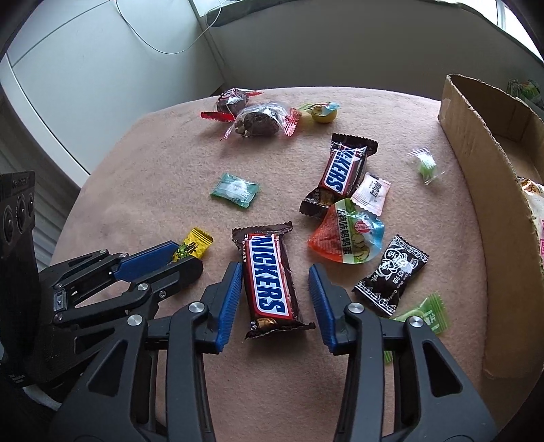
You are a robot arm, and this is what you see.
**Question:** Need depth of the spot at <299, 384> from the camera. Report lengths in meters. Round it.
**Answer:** 0.09

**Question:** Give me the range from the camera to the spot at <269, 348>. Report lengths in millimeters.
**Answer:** 105

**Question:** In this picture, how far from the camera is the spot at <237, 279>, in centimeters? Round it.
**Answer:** 11

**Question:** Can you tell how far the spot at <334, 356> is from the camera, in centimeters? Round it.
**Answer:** 9

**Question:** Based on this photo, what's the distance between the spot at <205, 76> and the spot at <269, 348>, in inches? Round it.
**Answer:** 32

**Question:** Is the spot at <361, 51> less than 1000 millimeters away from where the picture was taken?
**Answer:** Yes.

